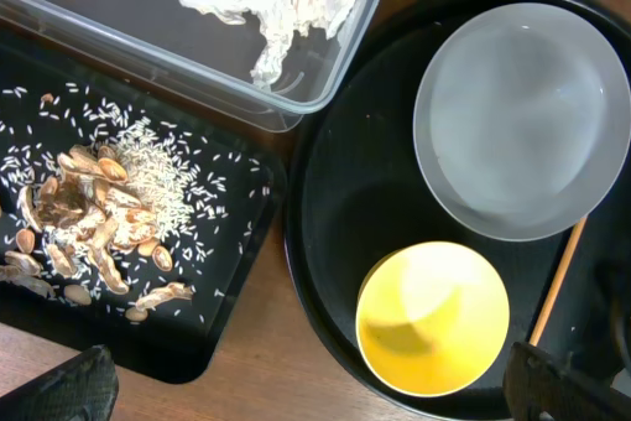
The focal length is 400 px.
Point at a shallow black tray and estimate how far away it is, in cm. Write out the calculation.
Position in the image: (364, 211)
Endpoints: (372, 34), (474, 420)
Size in pixels = √((474 - 372)² + (420 - 34)²) = 399 px
Physical size ≈ 33.8 cm
Distance from the camera = focal length · physical size / size in pixels = 400 · 33.8 / 399 = 33.9 cm
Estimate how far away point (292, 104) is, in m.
0.220
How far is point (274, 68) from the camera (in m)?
0.303
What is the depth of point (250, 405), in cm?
34.3
